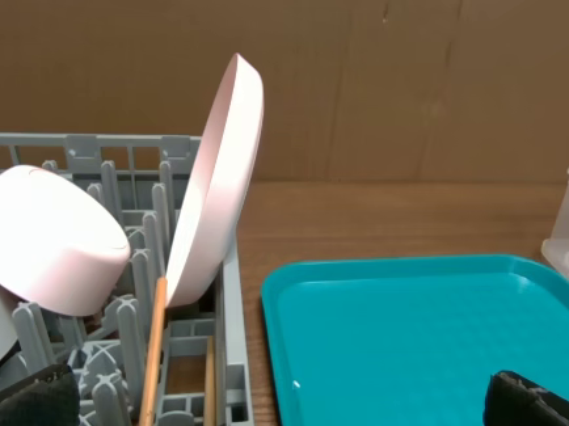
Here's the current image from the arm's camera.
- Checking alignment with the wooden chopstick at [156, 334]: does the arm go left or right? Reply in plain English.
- Measured against the claw, the wooden chopstick at [156, 334] lies left.
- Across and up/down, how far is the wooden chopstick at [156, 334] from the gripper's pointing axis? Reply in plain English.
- Aligning the claw with the wooden chopstick at [156, 334] in the end effector's frame takes 7.7 centimetres left and 9.5 centimetres down.
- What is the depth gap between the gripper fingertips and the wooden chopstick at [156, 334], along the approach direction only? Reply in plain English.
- Moving straight along its axis, the tool tip reaches the level of the wooden chopstick at [156, 334] after 13.5 centimetres.
